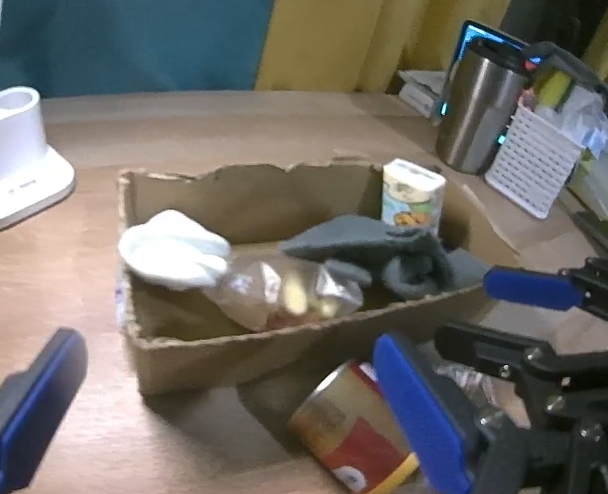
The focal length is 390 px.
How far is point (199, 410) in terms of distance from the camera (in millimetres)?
197

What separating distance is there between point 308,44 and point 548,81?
32.3 cm

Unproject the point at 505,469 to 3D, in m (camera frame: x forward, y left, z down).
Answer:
(0.061, -0.042, 0.043)

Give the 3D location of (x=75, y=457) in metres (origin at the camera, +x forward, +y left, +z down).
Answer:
(0.154, 0.110, 0.111)

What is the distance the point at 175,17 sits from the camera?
1.254 feet

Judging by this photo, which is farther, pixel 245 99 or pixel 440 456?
pixel 245 99

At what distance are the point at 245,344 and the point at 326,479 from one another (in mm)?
97

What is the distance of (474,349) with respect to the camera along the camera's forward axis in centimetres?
14.5

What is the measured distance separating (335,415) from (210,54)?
1.446ft

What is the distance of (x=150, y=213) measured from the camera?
235mm

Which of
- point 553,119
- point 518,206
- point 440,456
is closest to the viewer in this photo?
point 440,456

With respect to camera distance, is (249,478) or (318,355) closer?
(249,478)

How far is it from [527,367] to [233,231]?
20.9cm

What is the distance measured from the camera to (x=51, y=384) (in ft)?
0.25

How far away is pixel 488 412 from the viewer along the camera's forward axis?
0.08 metres

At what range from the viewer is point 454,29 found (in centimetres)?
55.3

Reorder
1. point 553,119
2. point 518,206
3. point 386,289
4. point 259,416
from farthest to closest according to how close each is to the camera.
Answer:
point 518,206 > point 553,119 > point 386,289 > point 259,416

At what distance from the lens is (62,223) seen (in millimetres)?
258

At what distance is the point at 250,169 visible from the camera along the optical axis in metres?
0.25

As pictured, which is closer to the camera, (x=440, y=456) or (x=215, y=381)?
(x=440, y=456)

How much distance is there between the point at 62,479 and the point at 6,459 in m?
0.13

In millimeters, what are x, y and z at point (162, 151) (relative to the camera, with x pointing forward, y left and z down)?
(359, 137, -95)

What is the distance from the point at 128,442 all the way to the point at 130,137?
1.000ft
